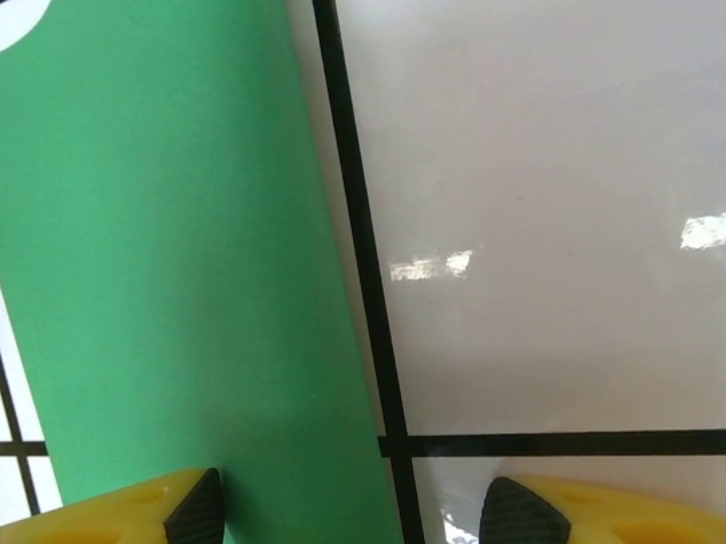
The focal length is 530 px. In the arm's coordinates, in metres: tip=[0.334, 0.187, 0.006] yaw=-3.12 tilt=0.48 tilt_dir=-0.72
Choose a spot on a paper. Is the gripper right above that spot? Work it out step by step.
Paper: at (166, 308)
Spot straight below the gripper: (364, 493)
Offset right in the picture ≈ -0.038 m
Offset up in the picture ≈ 0.032 m
Picture right, in the arm's axes = (cos(yaw), sin(yaw)) = (cos(-3.12), sin(-3.12)) = (-1.000, -0.022)
Picture up, in the arm's axes = (-sin(yaw), cos(yaw)) = (0.022, -1.000)
Move = offset right * picture right + offset up * picture up = -0.038 * (-1.000, -0.022) + 0.032 * (0.022, -1.000) = (0.039, -0.031) m
New position = tip + move = (0.334, 0.187) + (0.039, -0.031) = (0.373, 0.156) m
Distance to move = sqrt(0.039^2 + (-0.031)^2) = 0.050 m
Lined up (within 0.02 m)? 0.050 >= 0.02, so no
